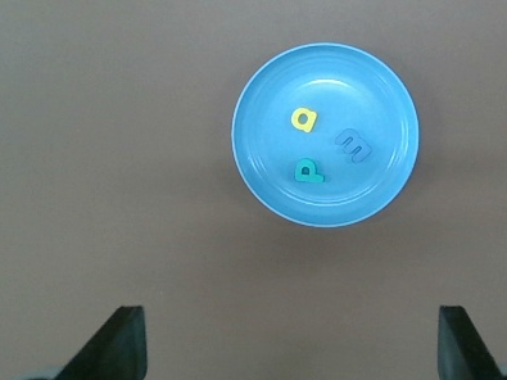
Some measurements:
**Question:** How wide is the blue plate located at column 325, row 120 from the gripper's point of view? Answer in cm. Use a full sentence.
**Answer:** The real-world width of the blue plate located at column 325, row 120 is close to 19.7 cm.

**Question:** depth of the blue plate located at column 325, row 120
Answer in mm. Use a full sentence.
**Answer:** The distance from the camera to the blue plate located at column 325, row 120 is 547 mm.

